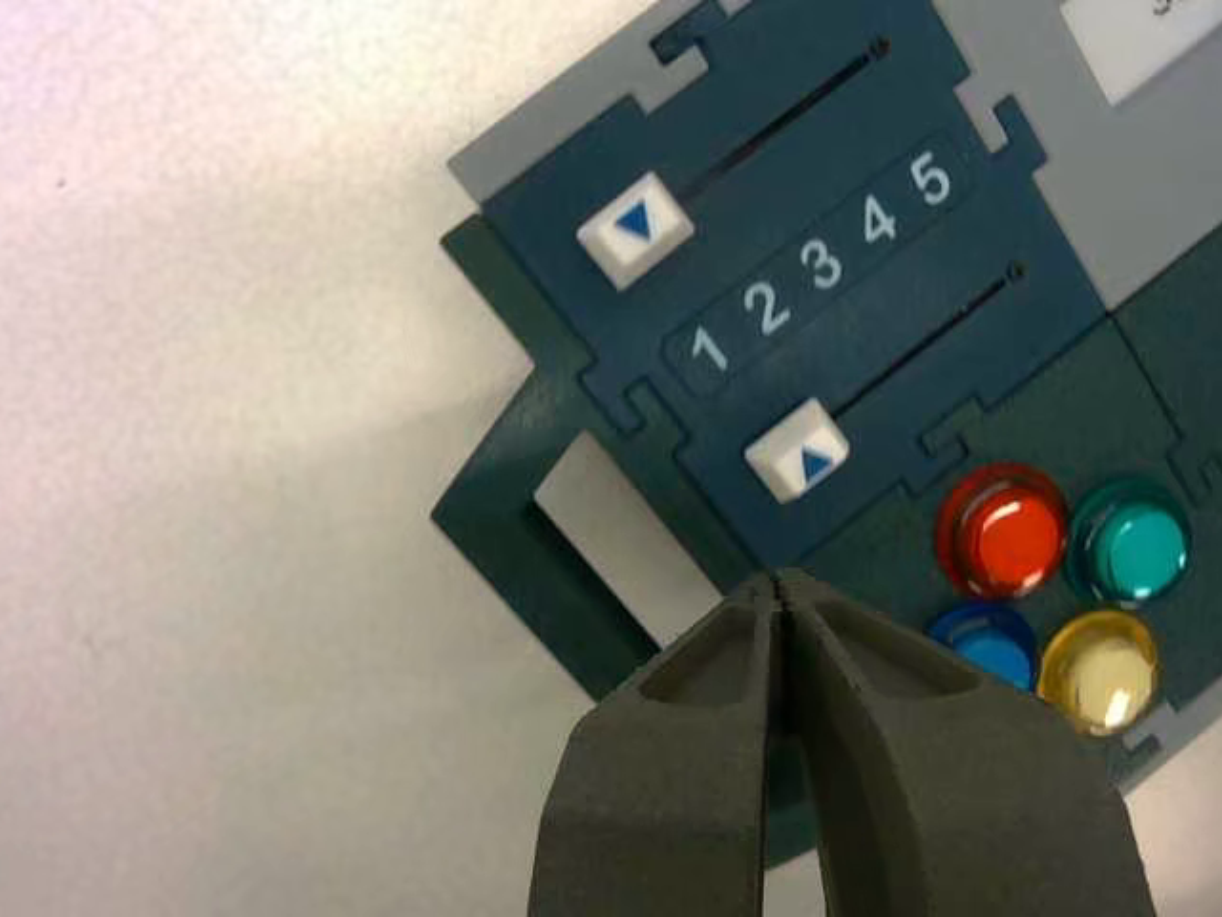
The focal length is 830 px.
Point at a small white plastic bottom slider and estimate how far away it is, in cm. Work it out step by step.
Location: (799, 449)
Edges: (762, 481), (836, 423)
Apparent span = √((836 − 762)² + (481 − 423)²) = 94 px
Physical span ≈ 1.9 cm
Distance = focal length × physical span / apparent span = 830 × 1.9 / 94 = 16.8 cm
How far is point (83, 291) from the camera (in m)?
0.226
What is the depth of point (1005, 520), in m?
0.185
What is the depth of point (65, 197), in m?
0.221
